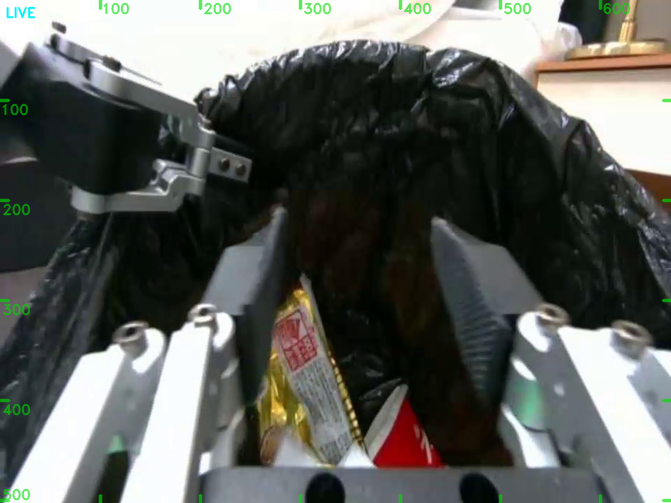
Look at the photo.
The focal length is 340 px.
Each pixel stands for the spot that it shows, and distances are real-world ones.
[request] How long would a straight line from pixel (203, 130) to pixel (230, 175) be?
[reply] ~0.021 m.
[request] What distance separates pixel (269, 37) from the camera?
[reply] ~0.488 m.
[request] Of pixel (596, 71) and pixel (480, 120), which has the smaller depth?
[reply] Pixel (480, 120).
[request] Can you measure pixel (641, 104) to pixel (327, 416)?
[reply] ~0.752 m.
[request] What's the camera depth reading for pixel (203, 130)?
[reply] ~0.152 m.
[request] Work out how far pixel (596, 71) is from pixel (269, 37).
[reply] ~0.641 m.
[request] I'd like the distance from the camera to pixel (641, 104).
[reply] ~0.619 m.
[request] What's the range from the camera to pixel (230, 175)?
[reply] ~0.168 m.
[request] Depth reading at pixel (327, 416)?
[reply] ~0.209 m.
